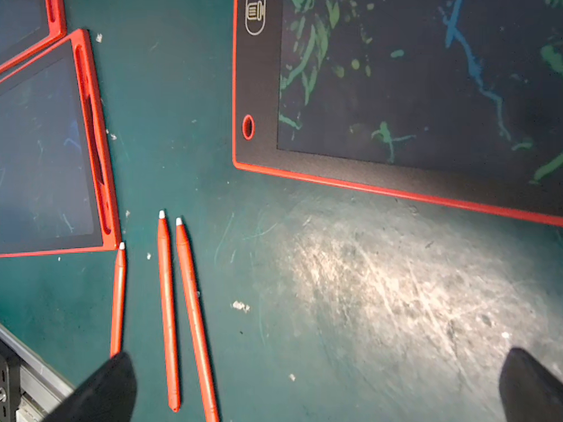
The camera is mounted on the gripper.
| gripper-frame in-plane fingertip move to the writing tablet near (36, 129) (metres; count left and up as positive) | (0.224, -0.027) |
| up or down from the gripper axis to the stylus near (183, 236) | down |
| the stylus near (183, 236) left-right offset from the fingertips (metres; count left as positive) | 0.076 |
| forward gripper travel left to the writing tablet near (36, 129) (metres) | 0.222 |
